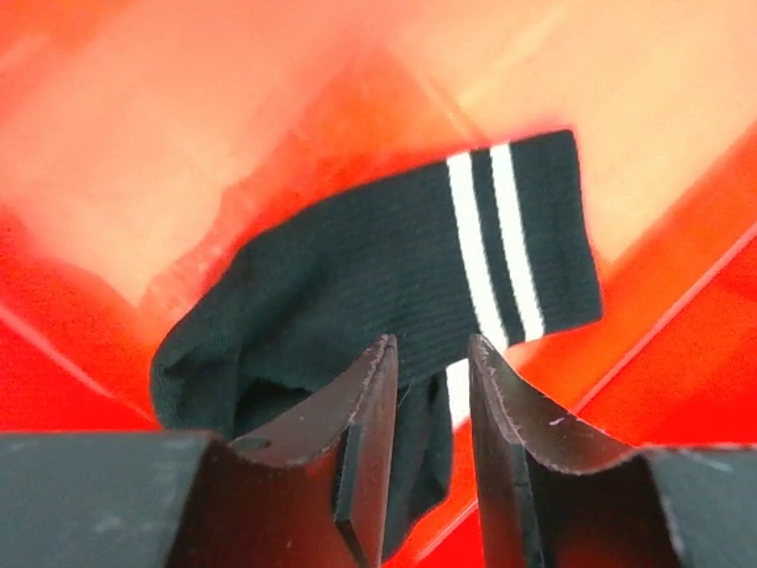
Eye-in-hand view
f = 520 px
Determine whether the gripper is lined up with the black sock at pixel column 396, row 262 to a tolerance of 3.5 cm. Reply YES or NO. Answer: YES.
Estimate how far from the lens the black sock at pixel column 396, row 262 is. Answer in a sentence. Answer: Looking through the camera, the black sock at pixel column 396, row 262 is about 19.1 cm away.
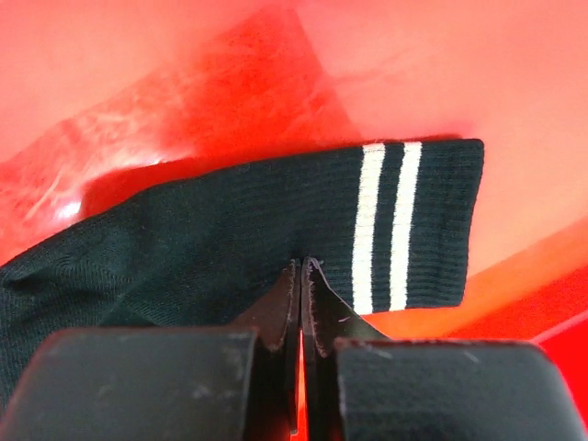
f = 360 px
Estimate how far from the lens the single red bin at pixel column 413, row 65 is. Answer in a sentence. Answer: Looking through the camera, the single red bin at pixel column 413, row 65 is about 13.2 cm away.
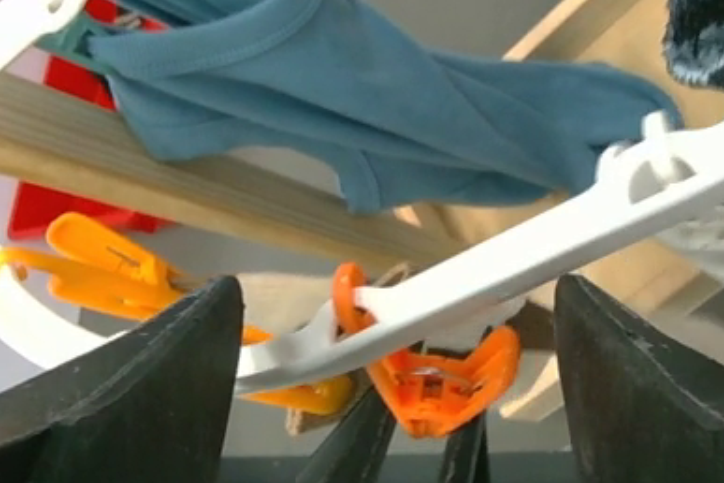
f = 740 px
Estimate how far from the lens the blue cloth at pixel column 322, row 90 is. Answer in a sentence. Answer: Looking through the camera, the blue cloth at pixel column 322, row 90 is about 33.1 cm away.
